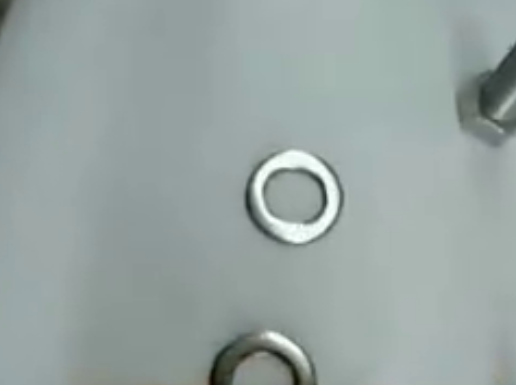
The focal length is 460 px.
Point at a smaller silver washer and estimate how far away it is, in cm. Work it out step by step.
Location: (303, 162)
Edges: (261, 164), (328, 230)
Apparent size = √((328 − 261)² + (230 − 164)²) = 94 px
True size ≈ 3.5 cm
Depth = focal length × true size ÷ apparent size = 460 × 3.5 ÷ 94 = 17.1 cm
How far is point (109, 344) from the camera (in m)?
0.15
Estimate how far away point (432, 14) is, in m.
0.20
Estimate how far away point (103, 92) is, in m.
0.19
